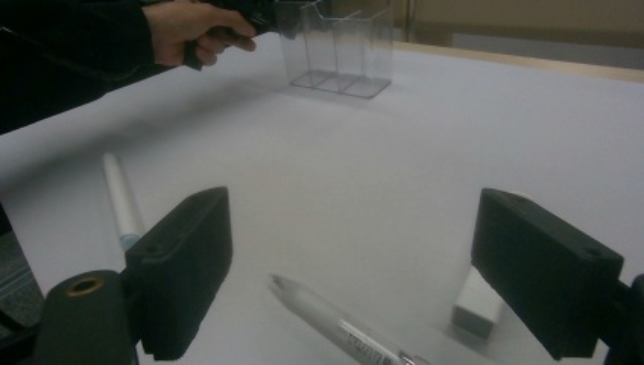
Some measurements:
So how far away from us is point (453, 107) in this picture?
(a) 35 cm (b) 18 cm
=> (a) 35 cm
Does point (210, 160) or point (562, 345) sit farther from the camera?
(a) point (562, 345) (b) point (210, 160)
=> (b) point (210, 160)
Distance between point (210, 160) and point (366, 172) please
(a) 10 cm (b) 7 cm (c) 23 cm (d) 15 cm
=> (d) 15 cm
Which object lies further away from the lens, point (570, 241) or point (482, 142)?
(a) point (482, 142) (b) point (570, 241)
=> (a) point (482, 142)
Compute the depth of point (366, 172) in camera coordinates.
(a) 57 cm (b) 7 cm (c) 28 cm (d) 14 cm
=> (c) 28 cm
